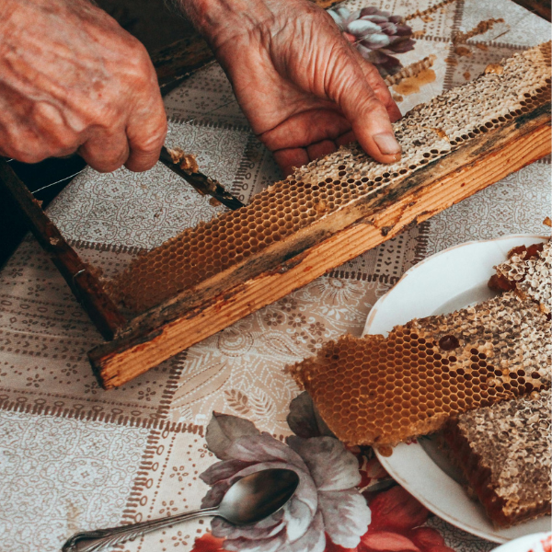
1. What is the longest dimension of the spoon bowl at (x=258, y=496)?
5.2 centimeters
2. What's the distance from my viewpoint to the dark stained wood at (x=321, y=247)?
54.5 centimeters
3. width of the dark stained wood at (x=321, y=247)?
2.7 centimeters
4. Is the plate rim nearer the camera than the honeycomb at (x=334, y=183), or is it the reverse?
the plate rim
